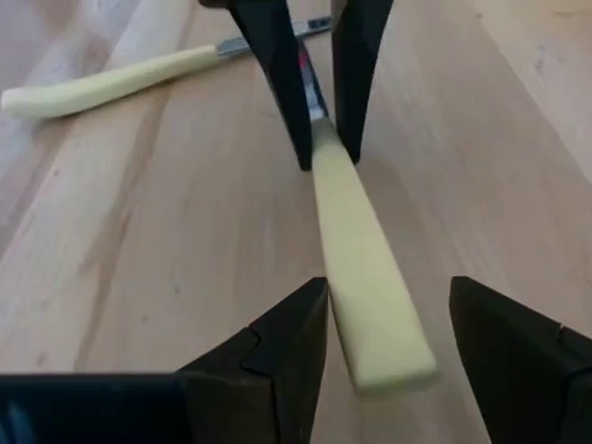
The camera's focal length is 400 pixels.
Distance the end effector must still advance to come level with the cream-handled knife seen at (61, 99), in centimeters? The cream-handled knife seen at (61, 99): 11.7cm.
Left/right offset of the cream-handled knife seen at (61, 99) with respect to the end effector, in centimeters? Best guess: 16.0cm left.
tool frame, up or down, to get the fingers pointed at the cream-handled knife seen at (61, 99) Move up.
